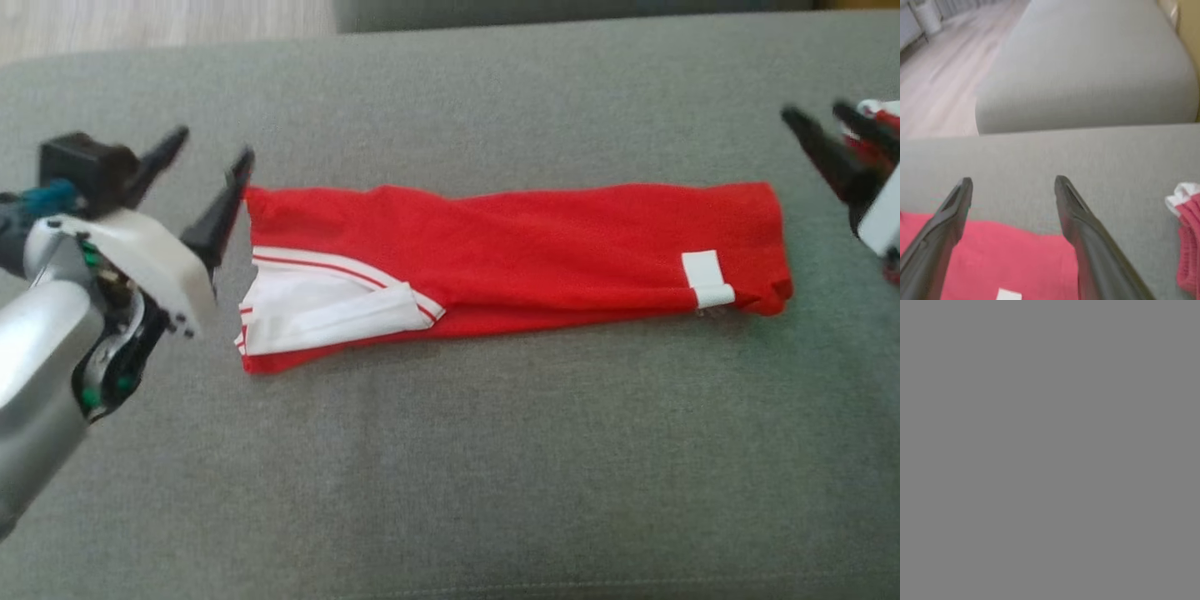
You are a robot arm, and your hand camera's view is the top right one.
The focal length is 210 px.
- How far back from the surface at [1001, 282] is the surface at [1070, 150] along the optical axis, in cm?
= 14.4
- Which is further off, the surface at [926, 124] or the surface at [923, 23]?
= surface at [923, 23]
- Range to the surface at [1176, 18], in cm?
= 67.8
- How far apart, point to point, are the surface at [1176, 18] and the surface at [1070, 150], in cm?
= 60.5
